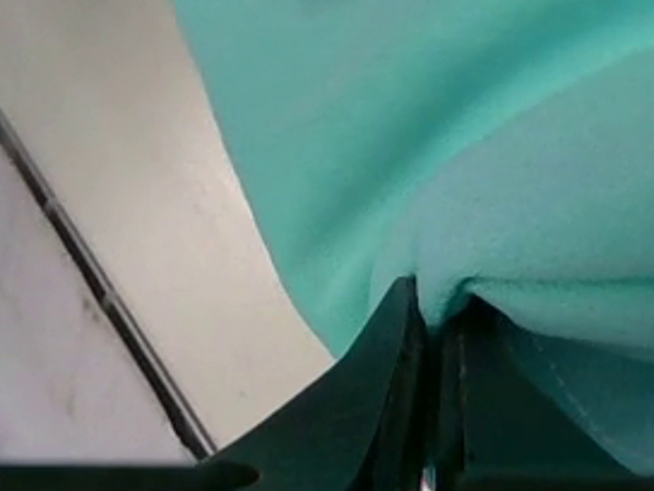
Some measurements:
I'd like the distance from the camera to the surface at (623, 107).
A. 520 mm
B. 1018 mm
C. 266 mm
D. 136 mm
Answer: D. 136 mm
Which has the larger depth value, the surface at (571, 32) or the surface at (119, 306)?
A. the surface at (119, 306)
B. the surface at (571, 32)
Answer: A. the surface at (119, 306)
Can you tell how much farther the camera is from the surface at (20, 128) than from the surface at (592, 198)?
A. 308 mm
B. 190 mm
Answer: A. 308 mm
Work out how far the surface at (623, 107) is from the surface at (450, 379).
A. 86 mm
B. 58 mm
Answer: B. 58 mm
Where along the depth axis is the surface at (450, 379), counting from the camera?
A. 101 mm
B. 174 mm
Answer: A. 101 mm
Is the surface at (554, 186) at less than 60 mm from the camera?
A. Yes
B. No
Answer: B. No
